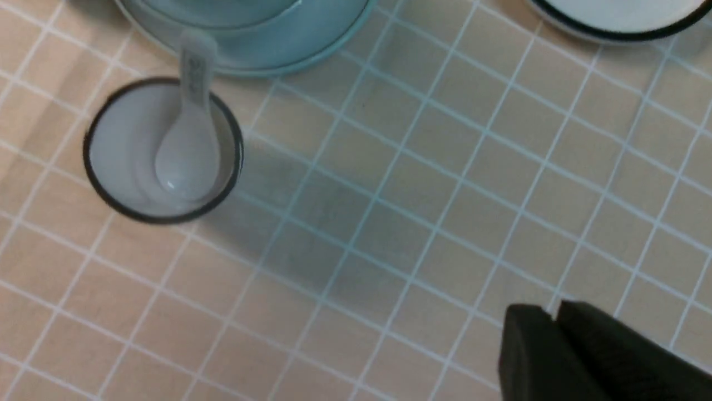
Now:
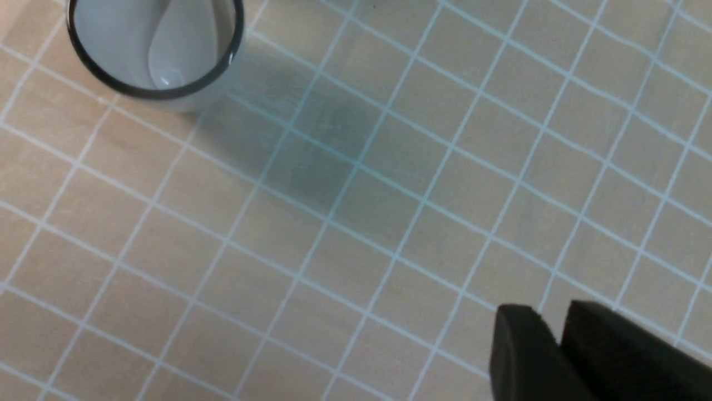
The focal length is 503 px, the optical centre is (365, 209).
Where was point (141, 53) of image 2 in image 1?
[150, 158]
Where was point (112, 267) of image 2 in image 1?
[123, 348]
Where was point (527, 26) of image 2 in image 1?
[506, 116]
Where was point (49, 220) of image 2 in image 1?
[64, 306]
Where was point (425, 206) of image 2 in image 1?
[411, 284]
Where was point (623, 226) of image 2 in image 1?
[595, 301]
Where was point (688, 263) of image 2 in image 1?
[655, 334]
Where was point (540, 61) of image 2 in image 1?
[518, 148]
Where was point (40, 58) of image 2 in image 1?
[54, 161]
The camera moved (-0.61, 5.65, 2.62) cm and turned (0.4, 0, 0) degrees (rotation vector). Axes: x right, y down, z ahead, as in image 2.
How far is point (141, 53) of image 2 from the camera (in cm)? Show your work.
Same point in image 1: (150, 158)
Lens distortion: small
With the camera's turn undone = (150, 158) rotated by (-0.4, 0, 0) degrees = (150, 162)
Parallax in y = 162 - 53 = 109 px
Pixels from centre = 162 - 209 = -47 px
Depth = (focal length * move down - pixels from centre * move ahead) / parallax = (503 * 5.65 - (-47) * 2.62) / 109 = (2841.95 - (-123.14)) / 109 = 2965.09 / 109 = 27.2 cm
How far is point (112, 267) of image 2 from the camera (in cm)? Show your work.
Same point in image 1: (123, 348)
Lens distortion: small
With the camera's turn undone = (123, 348) rotated by (-0.4, 0, 0) degrees = (123, 352)
Parallax in y = 352 - 267 = 85 px
Pixels from centre = 352 - 209 = 143 px
Depth = (focal length * move down - pixels from centre * move ahead) / parallax = (503 * 5.65 - 143 * 2.62) / 85 = (2841.95 - 374.66) / 85 = 2467.29 / 85 = 29.0 cm
